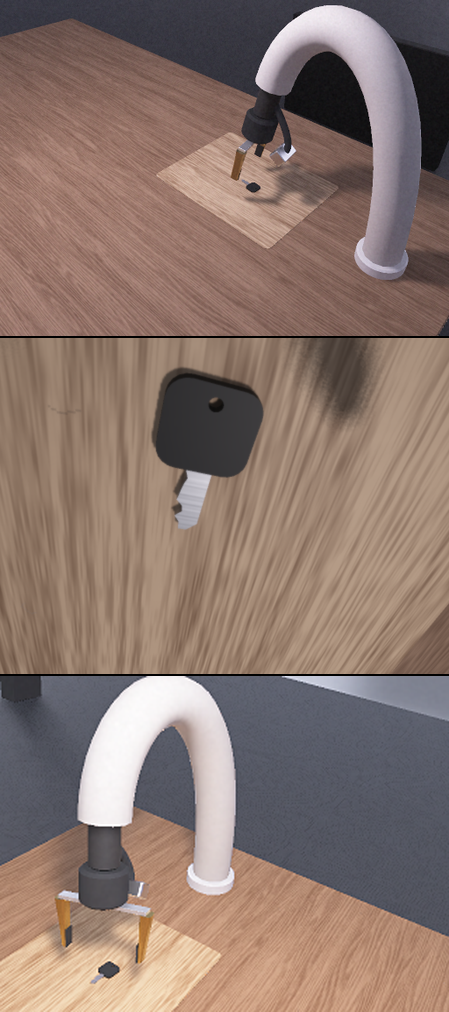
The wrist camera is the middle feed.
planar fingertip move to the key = 0.6 centimeters to the left / 2.6 centimeters up
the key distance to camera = 10.8 centimeters
